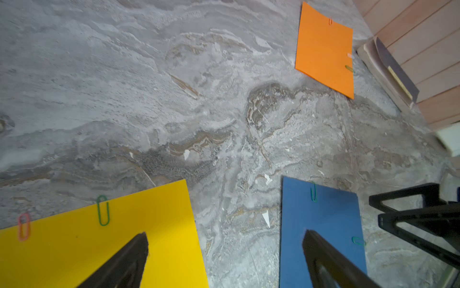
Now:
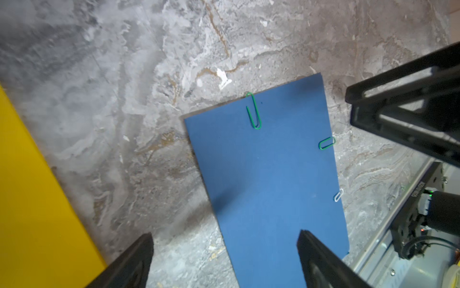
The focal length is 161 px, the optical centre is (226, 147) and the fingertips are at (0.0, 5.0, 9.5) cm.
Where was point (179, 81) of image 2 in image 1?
[247, 181]
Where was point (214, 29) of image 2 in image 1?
[263, 155]
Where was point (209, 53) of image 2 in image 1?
[261, 166]
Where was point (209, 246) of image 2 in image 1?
out of view
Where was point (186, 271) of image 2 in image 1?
out of view
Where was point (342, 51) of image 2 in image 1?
[340, 159]
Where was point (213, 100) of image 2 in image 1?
[263, 190]
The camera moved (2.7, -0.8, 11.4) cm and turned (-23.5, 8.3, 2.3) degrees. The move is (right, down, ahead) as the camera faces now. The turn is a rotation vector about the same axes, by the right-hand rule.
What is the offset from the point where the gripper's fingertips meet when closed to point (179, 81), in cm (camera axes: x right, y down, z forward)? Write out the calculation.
In image 1: (247, 181)
Lens distortion: small
Without the rotation = (247, 181) rotated by (23.5, -8.3, -2.3) degrees = (223, 114)
Shift in x = 223 - 179 = 44 px
Pixels from centre = 223 - 226 = -3 px
Depth = (focal length · move right - pixels from centre · move ahead) / shift = (161 · 2.7 - (-3) · 11.4) / 44 = (434.7 - (-34.2)) / 44 = 468.9 / 44 = 10.7 cm
Right of the camera ≈ -3.1 cm
Down from the camera ≈ -4.1 cm
From the fingertips = (right, down, depth) - fingertips = (-3.1, -4.1, 10.7) - (0.0, 5.0, 9.5) = (-3.1, -9.1, 1.2) cm
Between the fingers? no
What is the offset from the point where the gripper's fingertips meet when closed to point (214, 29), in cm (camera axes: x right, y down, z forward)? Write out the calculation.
In image 1: (263, 155)
Lens distortion: small, but non-square pixels can throw off triangulation
Depth by eye ≈ 11.5 cm
Right of the camera ≈ -0.8 cm
Down from the camera ≈ -7.9 cm
From the fingertips = (right, down, depth) - fingertips = (-0.8, -7.9, 11.5) - (0.0, 5.0, 9.5) = (-0.8, -12.9, 2.0) cm
Between the fingers? no
